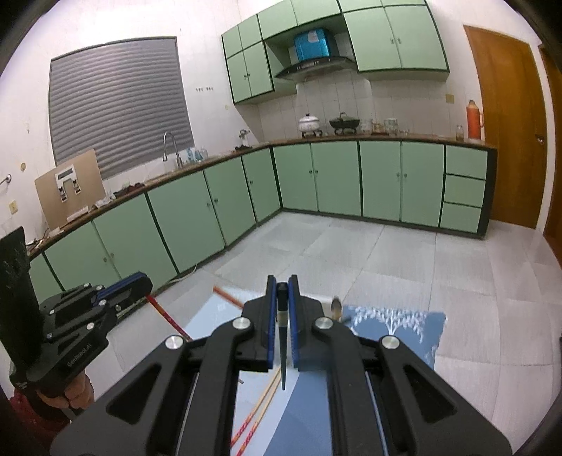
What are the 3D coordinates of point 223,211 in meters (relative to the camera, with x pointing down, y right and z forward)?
(-0.155, -0.491, 1.774)

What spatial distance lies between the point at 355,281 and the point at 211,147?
6.462 ft

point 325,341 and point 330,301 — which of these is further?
point 330,301

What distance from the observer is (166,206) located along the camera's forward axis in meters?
1.377

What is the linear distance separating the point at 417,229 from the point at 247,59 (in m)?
2.462

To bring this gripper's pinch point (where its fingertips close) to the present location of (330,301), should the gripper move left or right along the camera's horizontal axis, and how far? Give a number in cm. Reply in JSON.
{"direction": "right", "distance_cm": 8.5}

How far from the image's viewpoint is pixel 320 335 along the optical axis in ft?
0.238

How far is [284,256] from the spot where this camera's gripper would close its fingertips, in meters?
1.527

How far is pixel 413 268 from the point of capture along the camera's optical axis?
1.220 metres

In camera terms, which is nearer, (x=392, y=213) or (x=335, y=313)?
(x=335, y=313)

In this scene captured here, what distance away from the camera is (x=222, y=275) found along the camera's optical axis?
5.079 feet

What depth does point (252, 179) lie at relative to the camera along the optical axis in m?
2.005

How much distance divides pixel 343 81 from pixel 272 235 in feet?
5.832

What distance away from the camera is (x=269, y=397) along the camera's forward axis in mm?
304

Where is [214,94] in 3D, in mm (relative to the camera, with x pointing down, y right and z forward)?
(-1552, -776, 2035)

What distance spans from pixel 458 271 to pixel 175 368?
1.594 meters

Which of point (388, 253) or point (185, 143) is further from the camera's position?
point (185, 143)

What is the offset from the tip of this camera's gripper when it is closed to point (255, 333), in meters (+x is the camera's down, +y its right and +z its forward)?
(0.004, -0.011, -0.053)

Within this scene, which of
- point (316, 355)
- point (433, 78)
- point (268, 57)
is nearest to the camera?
point (316, 355)

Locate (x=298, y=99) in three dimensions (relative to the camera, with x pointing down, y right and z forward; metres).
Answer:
(-1.544, 0.197, 2.219)

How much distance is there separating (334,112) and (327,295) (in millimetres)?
1895

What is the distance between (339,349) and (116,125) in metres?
2.167

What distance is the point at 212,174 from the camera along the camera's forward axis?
1.621 m

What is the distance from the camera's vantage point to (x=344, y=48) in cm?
159.8

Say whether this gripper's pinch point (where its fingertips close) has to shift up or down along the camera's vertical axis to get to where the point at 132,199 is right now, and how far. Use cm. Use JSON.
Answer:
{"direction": "up", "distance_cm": 23.5}

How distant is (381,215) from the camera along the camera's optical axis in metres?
1.765

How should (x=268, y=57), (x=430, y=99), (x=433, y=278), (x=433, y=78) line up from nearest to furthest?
(x=433, y=278)
(x=433, y=78)
(x=430, y=99)
(x=268, y=57)
